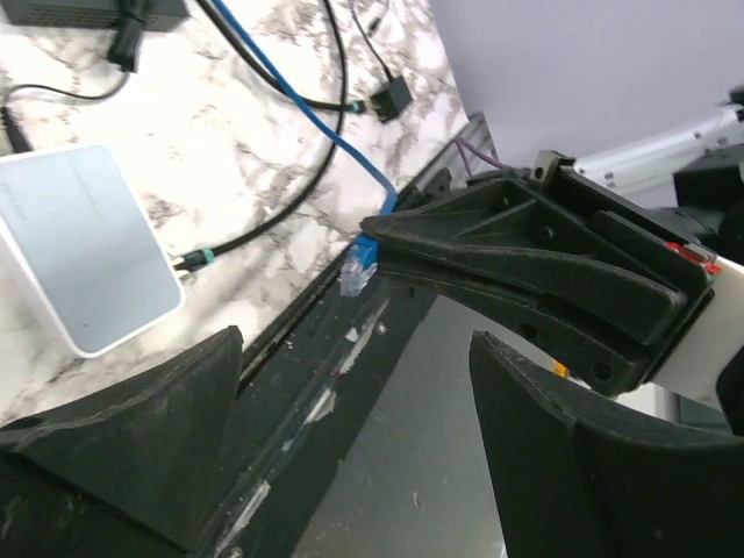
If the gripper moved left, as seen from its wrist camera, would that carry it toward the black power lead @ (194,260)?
Yes

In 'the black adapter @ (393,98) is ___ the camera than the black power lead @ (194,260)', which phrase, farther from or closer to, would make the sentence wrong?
Closer to

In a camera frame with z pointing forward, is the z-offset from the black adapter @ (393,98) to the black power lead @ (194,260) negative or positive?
Negative

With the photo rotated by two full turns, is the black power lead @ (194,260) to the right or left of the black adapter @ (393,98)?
Left

